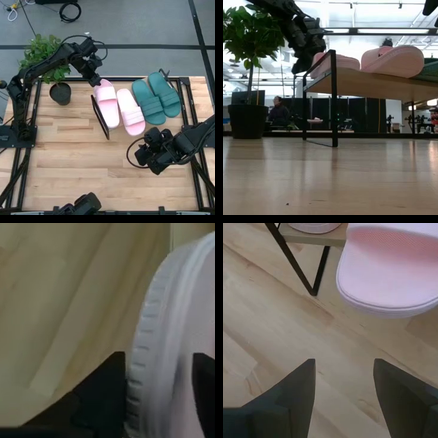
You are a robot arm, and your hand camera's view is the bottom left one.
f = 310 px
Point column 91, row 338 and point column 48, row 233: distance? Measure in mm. 109 mm
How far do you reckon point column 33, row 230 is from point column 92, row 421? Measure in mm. 258 mm
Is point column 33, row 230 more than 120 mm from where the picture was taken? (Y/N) Y
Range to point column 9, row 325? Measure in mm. 279 mm
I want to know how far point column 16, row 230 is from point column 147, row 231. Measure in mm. 134 mm
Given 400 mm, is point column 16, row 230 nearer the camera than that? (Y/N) Y
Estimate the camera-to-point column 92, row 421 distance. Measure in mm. 62 mm
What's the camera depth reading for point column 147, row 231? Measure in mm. 323 mm
